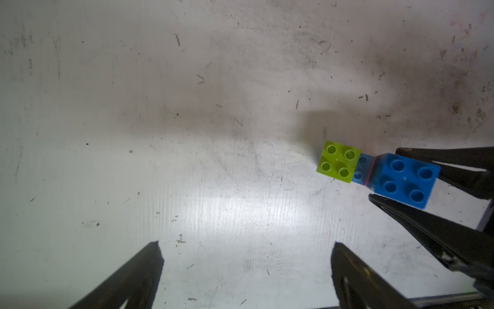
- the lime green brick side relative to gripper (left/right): right
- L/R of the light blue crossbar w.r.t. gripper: right
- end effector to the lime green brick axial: 94 mm
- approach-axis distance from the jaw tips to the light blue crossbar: 96 mm
